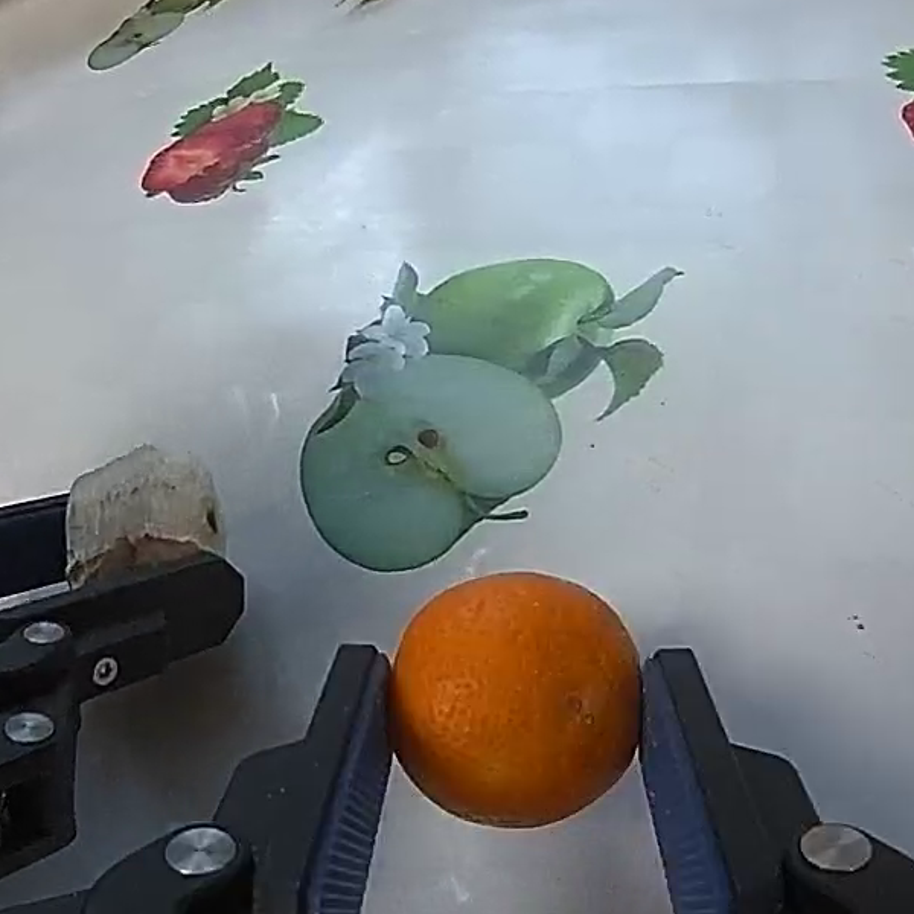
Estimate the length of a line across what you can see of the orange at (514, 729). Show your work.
Actual size ~ 3.4 cm
Edges: (514, 572), (514, 829)
Apparent size = 829 - 572 = 257 px
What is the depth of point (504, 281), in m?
0.235
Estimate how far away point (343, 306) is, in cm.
24.4
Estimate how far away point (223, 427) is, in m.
0.228
